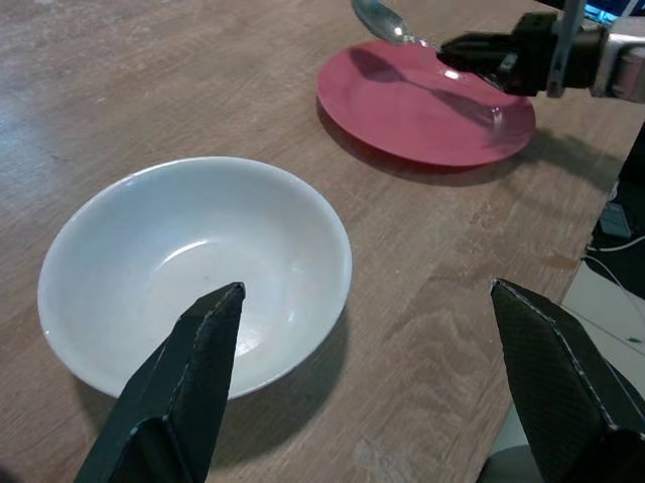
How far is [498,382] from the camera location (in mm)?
230

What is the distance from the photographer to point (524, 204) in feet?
1.067

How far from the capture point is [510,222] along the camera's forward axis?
311mm

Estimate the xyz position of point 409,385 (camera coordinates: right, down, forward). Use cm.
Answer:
(4.5, 7.8, 22.2)

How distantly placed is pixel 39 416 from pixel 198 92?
11.07 inches

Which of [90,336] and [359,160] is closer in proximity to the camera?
[90,336]

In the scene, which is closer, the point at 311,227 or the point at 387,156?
the point at 311,227

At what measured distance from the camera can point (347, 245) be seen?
227mm

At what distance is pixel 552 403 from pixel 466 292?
193mm

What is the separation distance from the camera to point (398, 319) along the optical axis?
24.6cm

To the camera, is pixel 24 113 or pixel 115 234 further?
pixel 24 113

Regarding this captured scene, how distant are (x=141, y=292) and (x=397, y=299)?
0.484ft

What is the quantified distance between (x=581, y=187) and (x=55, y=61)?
1.570ft

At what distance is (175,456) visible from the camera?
0.068 meters

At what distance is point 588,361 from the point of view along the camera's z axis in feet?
0.245

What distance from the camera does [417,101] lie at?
394mm

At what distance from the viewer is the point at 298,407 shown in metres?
0.208

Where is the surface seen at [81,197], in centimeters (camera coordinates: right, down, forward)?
(-16.5, -2.9, 27.8)

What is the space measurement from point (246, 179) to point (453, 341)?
0.154m

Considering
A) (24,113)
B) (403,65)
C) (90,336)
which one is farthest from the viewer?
(403,65)

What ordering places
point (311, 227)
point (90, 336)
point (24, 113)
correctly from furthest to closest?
point (24, 113) → point (311, 227) → point (90, 336)

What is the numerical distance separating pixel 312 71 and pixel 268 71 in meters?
0.044

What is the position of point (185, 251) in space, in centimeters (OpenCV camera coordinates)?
(-8.3, 0.6, 24.6)
